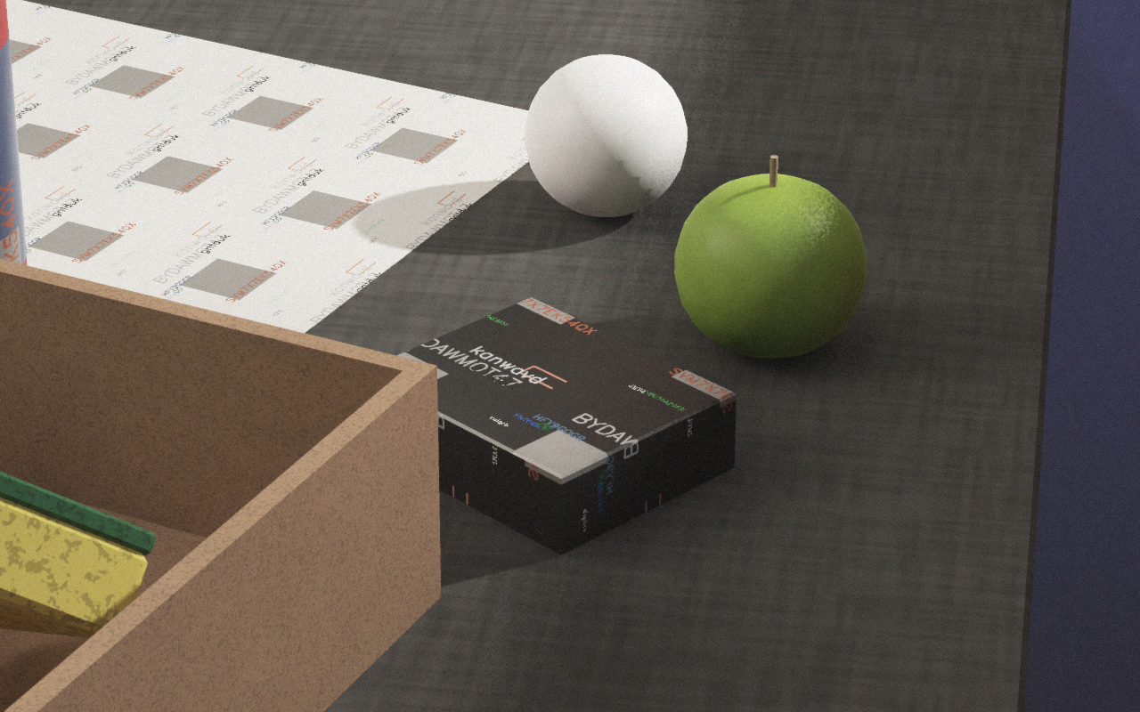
Prompt: Which is the more distant of the box seen at (569, 424) and the ball seen at (606, 135)?
Response: the ball

Prompt: Would you say point (465, 217) lies more than 200 cm from where the camera is?
Response: no

Prompt: distance from camera to point (868, 144)?
Response: 125.8 cm

Prompt: What's the camera depth reading for point (351, 238)?
Response: 118.7 cm

Prompt: camera to point (855, 309) distance pls
Response: 109.9 cm

Prompt: how far apart the box seen at (569, 424) and the ball seen at (606, 135)
Response: 18.1 cm

Prompt: Point (683, 442) is how far from point (766, 266)?
Response: 8.0 cm

